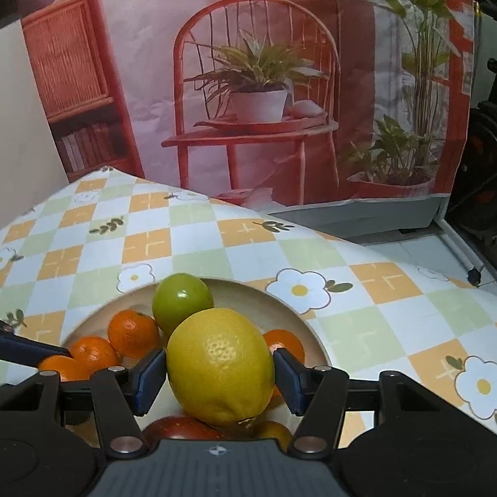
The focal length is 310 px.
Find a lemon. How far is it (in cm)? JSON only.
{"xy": [218, 357], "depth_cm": 12.1}
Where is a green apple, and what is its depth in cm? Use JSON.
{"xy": [181, 294], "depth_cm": 21.7}
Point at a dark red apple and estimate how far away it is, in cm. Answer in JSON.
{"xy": [178, 427], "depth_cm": 12.1}
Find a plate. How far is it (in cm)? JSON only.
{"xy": [262, 310], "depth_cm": 22.8}
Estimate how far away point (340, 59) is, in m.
0.602
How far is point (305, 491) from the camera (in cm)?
4.3
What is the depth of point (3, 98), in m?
0.793
